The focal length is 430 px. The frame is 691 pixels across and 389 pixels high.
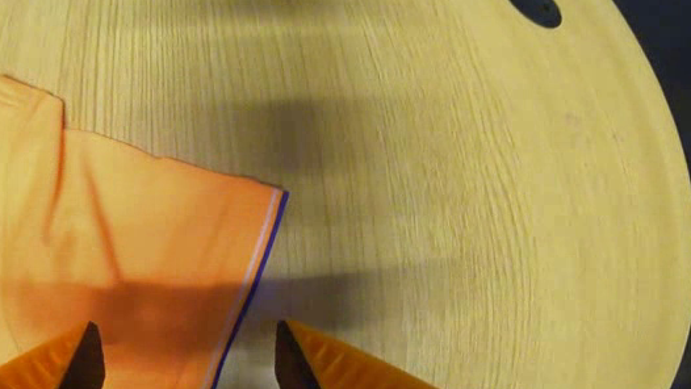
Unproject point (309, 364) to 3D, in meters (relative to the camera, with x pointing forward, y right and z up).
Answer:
(0.121, -0.007, -0.059)

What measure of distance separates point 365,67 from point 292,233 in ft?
0.340

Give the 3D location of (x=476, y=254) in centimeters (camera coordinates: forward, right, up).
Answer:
(19.3, 6.4, -3.2)

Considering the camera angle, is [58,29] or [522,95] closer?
[58,29]

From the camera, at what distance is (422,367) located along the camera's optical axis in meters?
0.170

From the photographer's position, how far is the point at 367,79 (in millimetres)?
209

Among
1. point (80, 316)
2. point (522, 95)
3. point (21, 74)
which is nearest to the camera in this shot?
point (80, 316)

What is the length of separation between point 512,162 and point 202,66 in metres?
0.171

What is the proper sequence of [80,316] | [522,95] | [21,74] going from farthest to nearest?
1. [522,95]
2. [21,74]
3. [80,316]

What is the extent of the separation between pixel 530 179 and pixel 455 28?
0.356 feet

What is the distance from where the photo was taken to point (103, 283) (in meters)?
0.148

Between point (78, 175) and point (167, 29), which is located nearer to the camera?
point (78, 175)

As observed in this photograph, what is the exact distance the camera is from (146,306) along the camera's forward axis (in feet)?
0.495

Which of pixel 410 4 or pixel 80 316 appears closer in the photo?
pixel 80 316

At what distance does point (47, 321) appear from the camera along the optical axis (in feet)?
0.445

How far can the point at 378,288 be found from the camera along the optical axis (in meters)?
0.177

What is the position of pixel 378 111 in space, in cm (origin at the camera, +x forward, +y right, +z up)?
(20.4, 1.8, 4.5)

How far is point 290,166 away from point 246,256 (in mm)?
49

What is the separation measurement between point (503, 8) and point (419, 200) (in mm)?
178

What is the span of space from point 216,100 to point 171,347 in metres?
0.127

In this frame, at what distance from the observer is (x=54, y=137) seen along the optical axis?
158 millimetres

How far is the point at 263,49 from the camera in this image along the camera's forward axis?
0.658ft

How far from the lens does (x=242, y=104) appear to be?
18.8 centimetres
